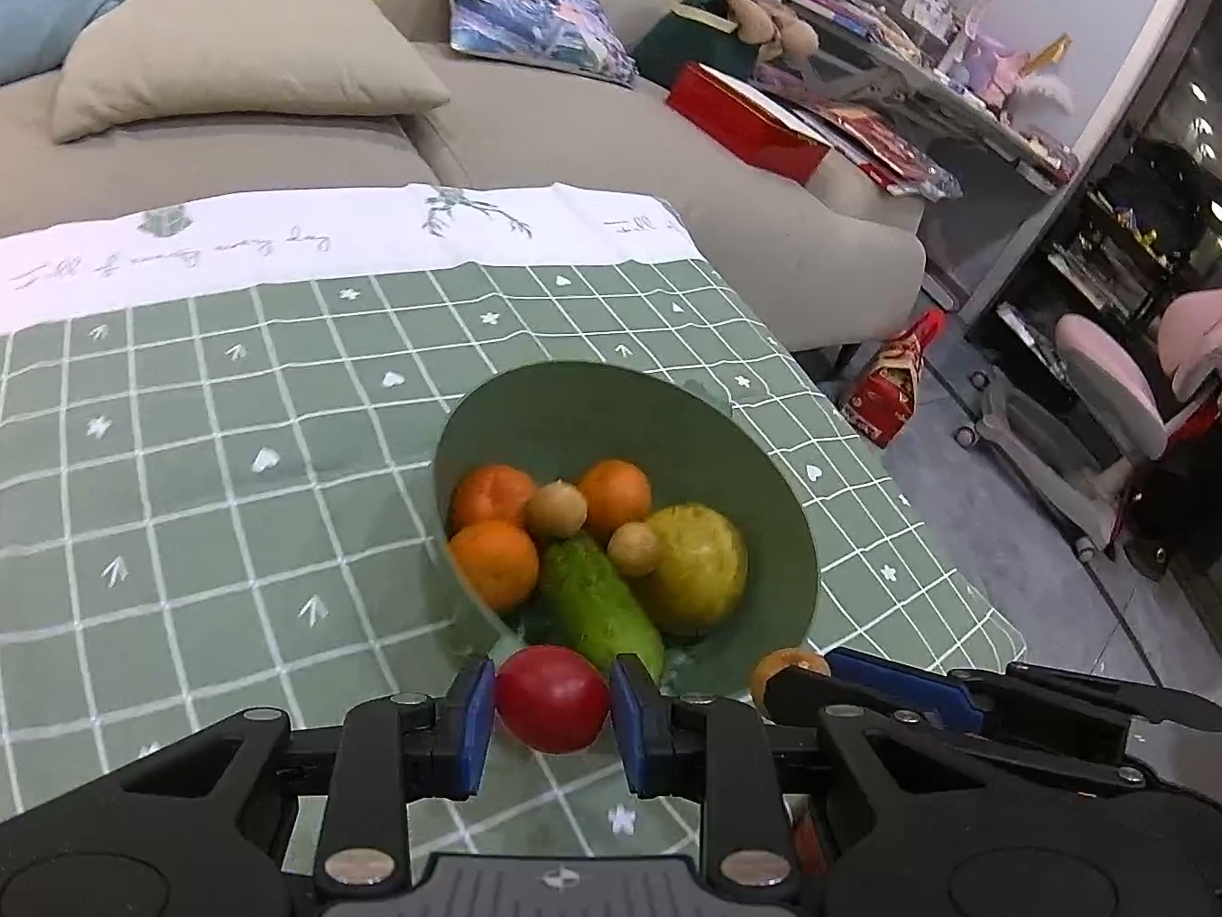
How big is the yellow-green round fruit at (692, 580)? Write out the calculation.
Real span ≈ 6.9 cm
Edge pixels: (684, 636), (704, 505)
Apparent span = √((704 − 684)² + (636 − 505)²) = 133 px
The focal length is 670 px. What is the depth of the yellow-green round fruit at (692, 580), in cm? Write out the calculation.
Distance = focal length × real span / apparent span = 670 × 6.9 / 133 = 34.8 cm
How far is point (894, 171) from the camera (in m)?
1.055
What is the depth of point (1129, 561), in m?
1.496
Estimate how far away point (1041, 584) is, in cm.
123.7
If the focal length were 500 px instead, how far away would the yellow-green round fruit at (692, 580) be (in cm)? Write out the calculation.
Distance = focal length × real span / apparent span = 500 × 6.9 / 133 = 25.9 cm
